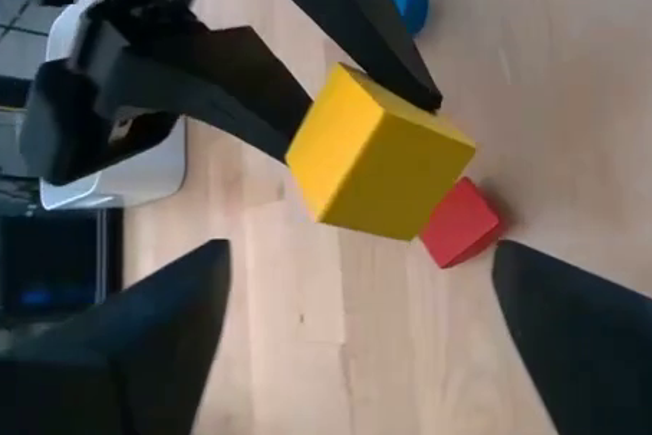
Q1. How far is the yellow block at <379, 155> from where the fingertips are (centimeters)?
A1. 2.8 centimetres

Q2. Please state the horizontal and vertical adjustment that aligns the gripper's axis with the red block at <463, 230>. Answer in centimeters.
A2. right: 5.9 centimetres; down: 4.0 centimetres

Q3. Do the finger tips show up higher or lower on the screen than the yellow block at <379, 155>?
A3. lower

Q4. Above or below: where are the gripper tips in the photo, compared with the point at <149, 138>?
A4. below

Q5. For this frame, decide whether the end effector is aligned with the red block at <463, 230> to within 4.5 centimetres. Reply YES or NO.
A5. NO

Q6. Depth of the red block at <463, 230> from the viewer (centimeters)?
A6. 22.2 centimetres

